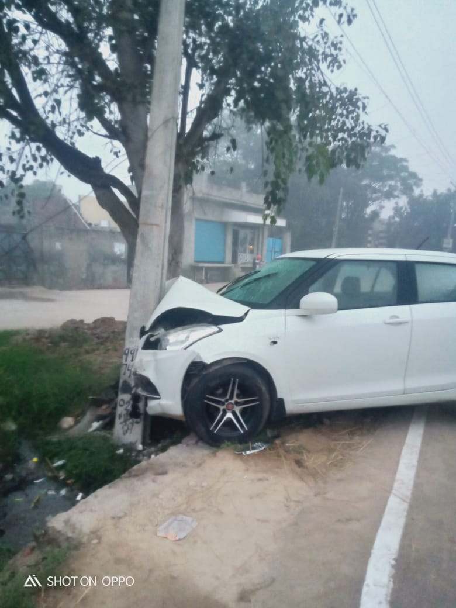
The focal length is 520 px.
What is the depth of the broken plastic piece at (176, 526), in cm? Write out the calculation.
Edges: (158, 528), (194, 528)
Physical span ≈ 22.1 cm
Apparent span = 194 - 158 = 36 px
Distance = focal length × physical span / apparent span = 520 × 22.1 / 36 = 319.2 cm
